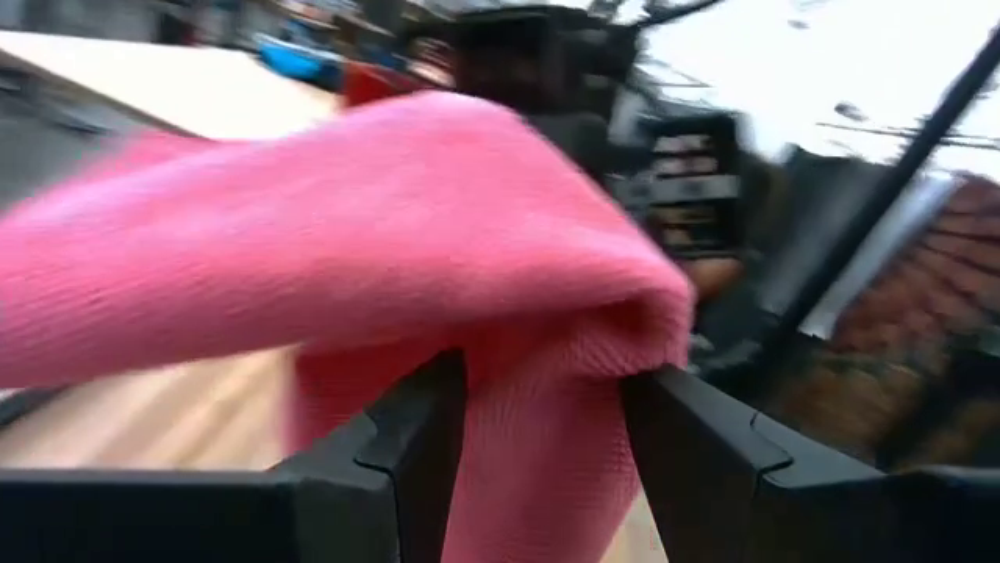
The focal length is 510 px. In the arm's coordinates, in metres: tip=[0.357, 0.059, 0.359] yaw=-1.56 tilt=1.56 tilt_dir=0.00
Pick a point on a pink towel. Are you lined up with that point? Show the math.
Pink towel: pixel (538, 438)
Spot straight below the gripper: below the picture
Gap right in the picture ≈ 0.003 m
Gap up in the picture ≈ -0.007 m (measured in the arm's xy plane; from this camera angle, the point appears above the landing spot)
Picture right, in the arm's axes = (cos(yaw), sin(yaw)) = (cos(-1.56), sin(-1.56)) = (0.011, -1.000)
Picture up, in the arm's axes = (-sin(yaw), cos(yaw)) = (1.000, 0.011)
Move = gap right · picture right + gap up · picture up = 0.003 · (0.011, -1.000) + (-0.007) · (1.000, 0.011) = (-0.007, -0.003) m
Goal = tip + move = (0.357, 0.059) + (-0.007, -0.003) = (0.350, 0.056) m
Distance to move = √((-0.007)² + (-0.003)²) = 0.008 m
Lined up (within 0.02 m)? 0.008 < 0.02, so yes
